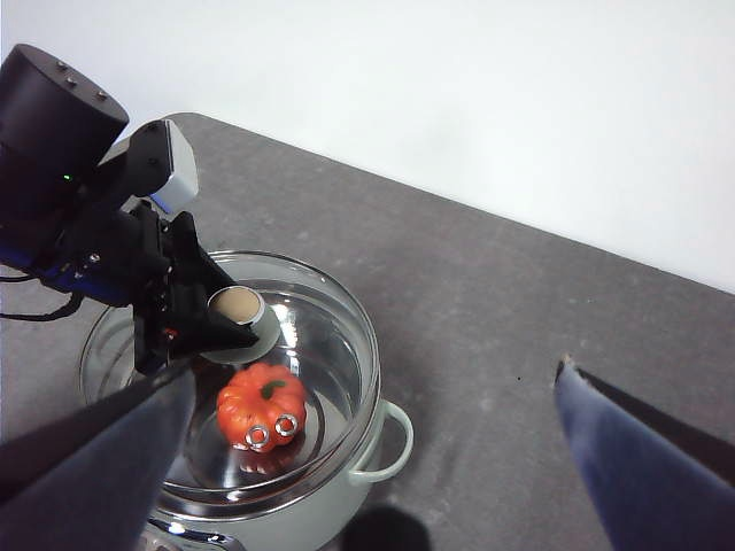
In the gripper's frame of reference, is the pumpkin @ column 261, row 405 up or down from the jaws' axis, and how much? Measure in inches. 8 inches down
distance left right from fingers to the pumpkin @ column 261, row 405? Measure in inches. 4 inches left
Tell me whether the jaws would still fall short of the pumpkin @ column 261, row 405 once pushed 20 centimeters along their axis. yes
